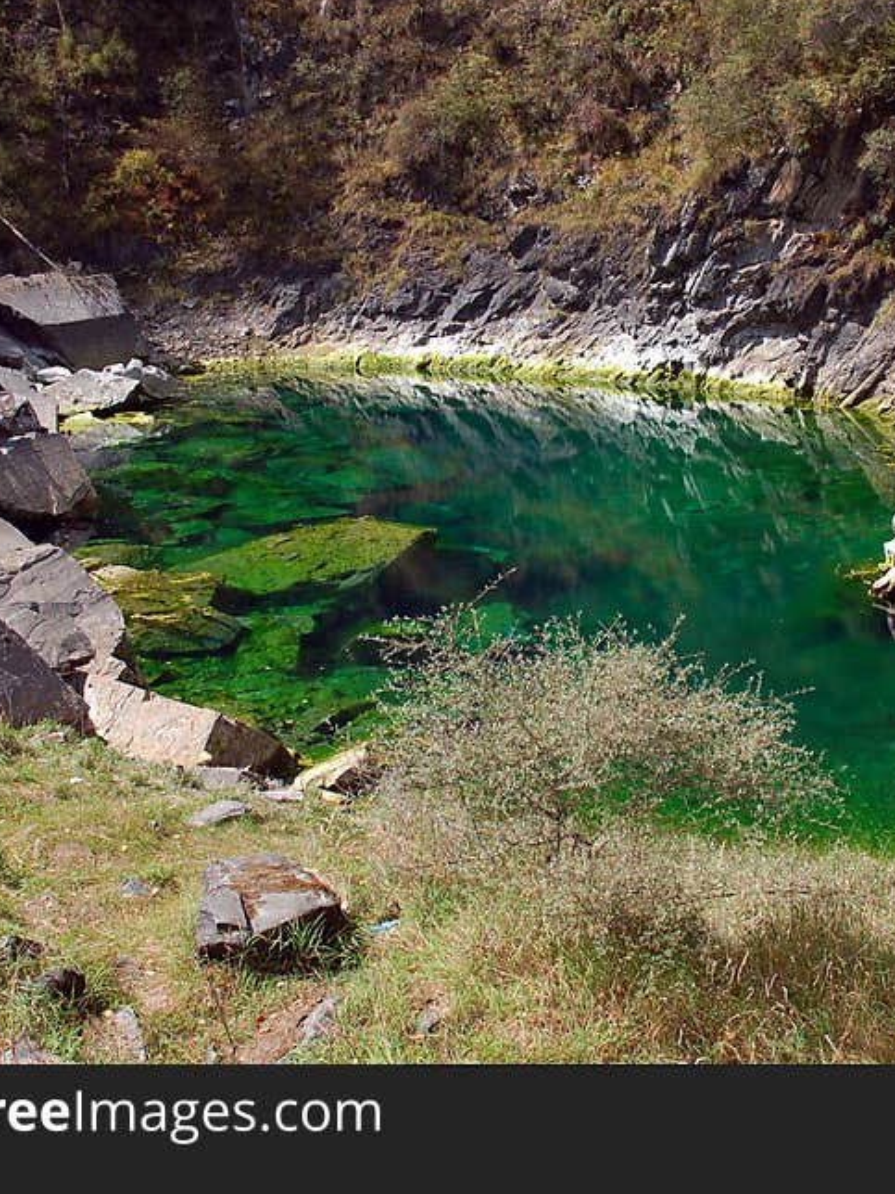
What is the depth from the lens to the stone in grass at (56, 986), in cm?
534.0
